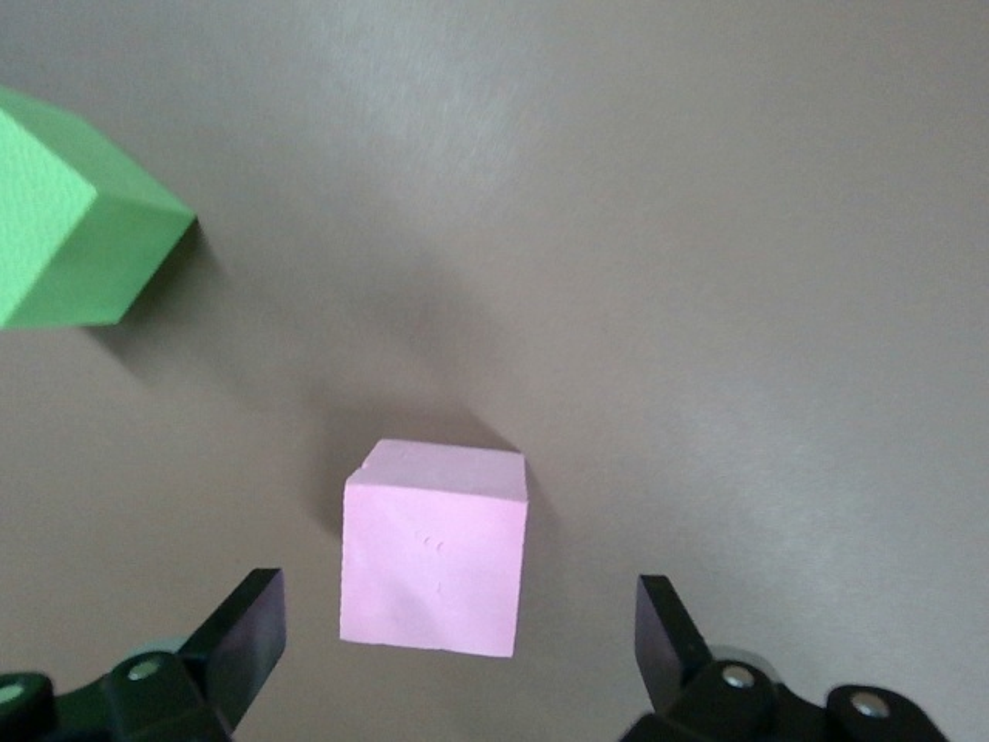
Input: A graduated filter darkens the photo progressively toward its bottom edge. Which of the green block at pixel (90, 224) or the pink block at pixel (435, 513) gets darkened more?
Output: the pink block
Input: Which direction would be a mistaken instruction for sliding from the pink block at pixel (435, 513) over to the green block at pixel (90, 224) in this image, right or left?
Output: right
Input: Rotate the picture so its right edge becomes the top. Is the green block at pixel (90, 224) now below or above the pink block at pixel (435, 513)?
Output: below
